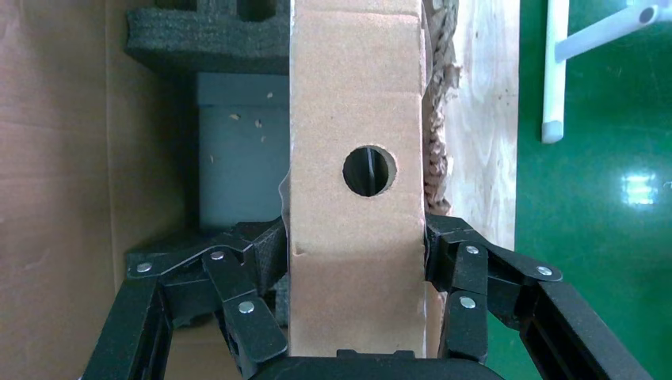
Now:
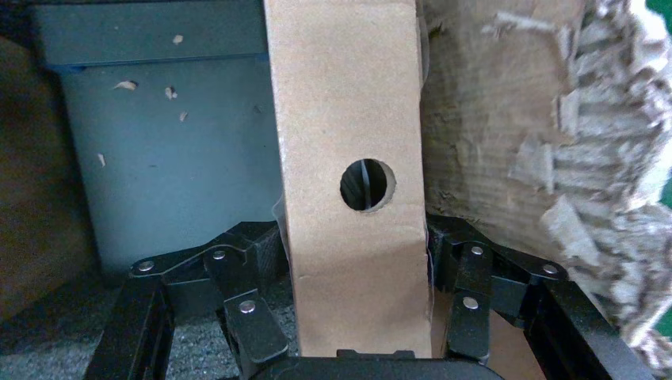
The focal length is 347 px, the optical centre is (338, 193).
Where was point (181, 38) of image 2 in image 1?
[271, 94]
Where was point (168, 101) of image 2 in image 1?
[256, 128]
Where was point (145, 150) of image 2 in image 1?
[238, 155]
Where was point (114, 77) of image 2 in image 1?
[228, 111]
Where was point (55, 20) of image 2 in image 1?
[206, 80]
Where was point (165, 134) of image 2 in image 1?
[251, 147]
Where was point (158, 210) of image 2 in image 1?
[239, 192]
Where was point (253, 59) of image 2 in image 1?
hidden
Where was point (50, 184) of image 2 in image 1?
[178, 169]
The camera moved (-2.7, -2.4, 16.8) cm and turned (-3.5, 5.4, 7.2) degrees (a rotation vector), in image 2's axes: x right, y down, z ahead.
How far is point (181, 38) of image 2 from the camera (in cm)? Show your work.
Same point in image 1: (271, 94)
Lens distortion: small
Without the rotation = (271, 94) rotated by (3.5, -5.4, -7.2) degrees = (221, 80)
Disparity in y = 80 - 38 = 42 px
Pixels from centre = 80 - 193 = -113 px
Depth = (focal length · move down - pixels from centre · move ahead) / disparity = (347 · (-2.4) - (-113) · 16.8) / 42 = (-832.8 - (-1898.4)) / 42 = 1065.6 / 42 = 25.4 cm
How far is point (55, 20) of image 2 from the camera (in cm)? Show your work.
Same point in image 1: (206, 80)
Lens distortion: small
Without the rotation = (206, 80) rotated by (3.5, -5.4, -7.2) degrees = (148, 71)
Disparity in x = 148 - 55 = 93 px
Pixels from centre = 148 - 338 = -190 px
Depth = (focal length · move right - pixels from centre · move ahead) / disparity = (347 · (-2.7) - (-190) · 16.8) / 93 = (-936.9 - (-3192)) / 93 = 2255.1 / 93 = 24.2 cm
